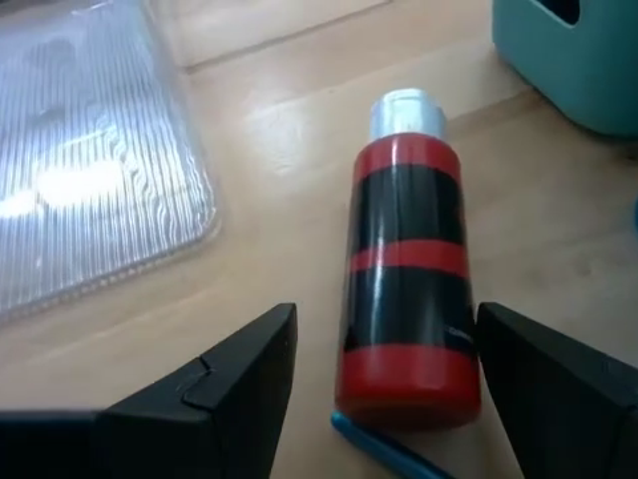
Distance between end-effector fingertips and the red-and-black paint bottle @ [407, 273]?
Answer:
0.7 inches.
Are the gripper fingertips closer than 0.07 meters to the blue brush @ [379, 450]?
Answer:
Yes.
